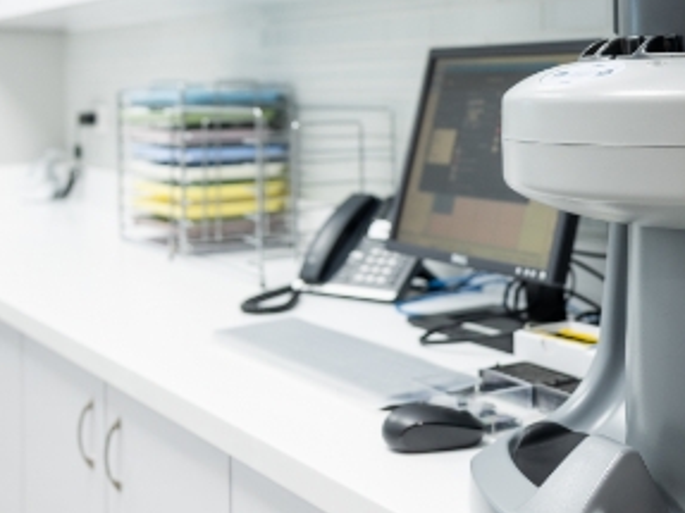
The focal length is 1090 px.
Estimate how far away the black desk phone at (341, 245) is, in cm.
192.7
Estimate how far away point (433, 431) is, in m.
1.054
